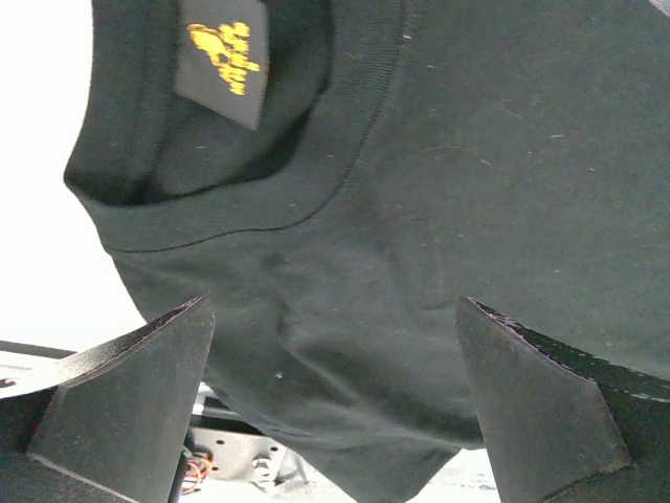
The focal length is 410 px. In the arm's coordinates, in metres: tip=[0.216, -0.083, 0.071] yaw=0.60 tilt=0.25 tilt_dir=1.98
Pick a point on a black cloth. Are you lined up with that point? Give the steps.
Black cloth: at (452, 149)
Going straight down, the gripper lands at: (328, 217)
Offset right in the picture ~ 0.056 m
Offset up in the picture ~ 0.033 m
Picture right, in the arm's axes = (cos(yaw), sin(yaw)) = (cos(0.60), sin(0.60)) = (0.825, 0.565)
Picture up, in the arm's axes = (-sin(yaw), cos(yaw)) = (-0.565, 0.825)
Move = offset right * picture right + offset up * picture up = 0.056 * (0.825, 0.565) + 0.033 * (-0.565, 0.825) = (0.028, 0.059) m
Target = tip + move = (0.216, -0.083) + (0.028, 0.059) = (0.244, -0.024) m
Length of the move = sqrt(0.028**2 + 0.059**2) = 0.065 m
Lined up (within 0.02 m)? 0.065 >= 0.02, so no
